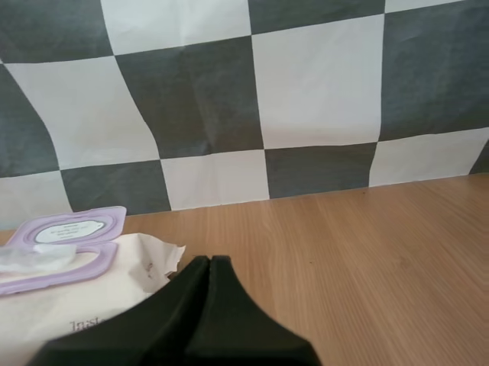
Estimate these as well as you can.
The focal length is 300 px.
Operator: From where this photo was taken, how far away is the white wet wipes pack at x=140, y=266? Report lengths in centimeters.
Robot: approx. 25.5 centimetres
